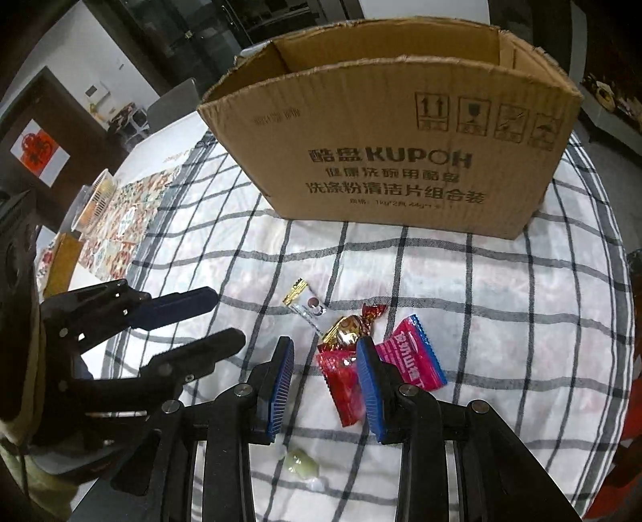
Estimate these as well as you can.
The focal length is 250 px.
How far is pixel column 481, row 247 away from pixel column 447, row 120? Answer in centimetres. 12.4 centimetres
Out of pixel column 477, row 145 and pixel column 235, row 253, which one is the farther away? pixel column 235, row 253
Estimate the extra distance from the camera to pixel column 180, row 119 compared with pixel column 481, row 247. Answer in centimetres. 43.9 centimetres
